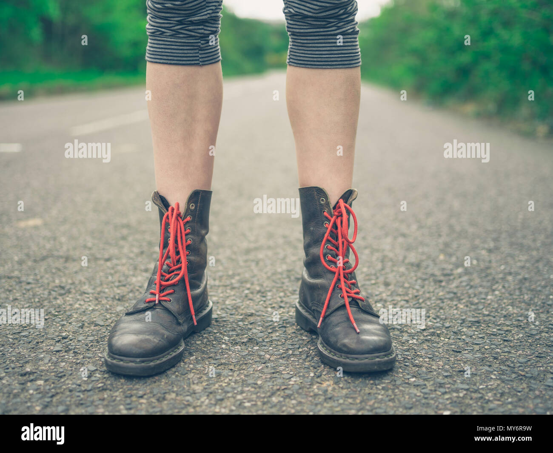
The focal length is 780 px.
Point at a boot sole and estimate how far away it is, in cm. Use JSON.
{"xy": [158, 360], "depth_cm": 108.8}
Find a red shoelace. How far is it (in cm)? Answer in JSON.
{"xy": [342, 257], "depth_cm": 116.8}
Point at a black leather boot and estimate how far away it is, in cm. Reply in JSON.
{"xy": [167, 294], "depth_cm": 116.3}
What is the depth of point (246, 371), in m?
1.102
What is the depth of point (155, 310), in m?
1.146
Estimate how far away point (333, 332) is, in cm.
112.7
